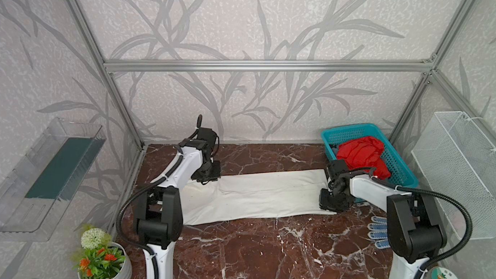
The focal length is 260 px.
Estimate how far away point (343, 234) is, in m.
0.950
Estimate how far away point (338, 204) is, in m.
0.887
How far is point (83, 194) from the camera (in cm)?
89.3
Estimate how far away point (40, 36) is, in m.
0.713
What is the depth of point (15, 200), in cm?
63.4
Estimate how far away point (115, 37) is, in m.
0.906
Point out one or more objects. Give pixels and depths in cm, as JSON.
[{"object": "potted artificial flowers", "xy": [101, 264], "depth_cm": 71.5}, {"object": "aluminium frame crossbar", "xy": [110, 66], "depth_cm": 95.8}]
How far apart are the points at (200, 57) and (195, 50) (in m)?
0.031
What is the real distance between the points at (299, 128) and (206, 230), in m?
0.630
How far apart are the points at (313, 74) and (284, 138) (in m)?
0.339
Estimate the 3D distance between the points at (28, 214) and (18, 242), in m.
0.086
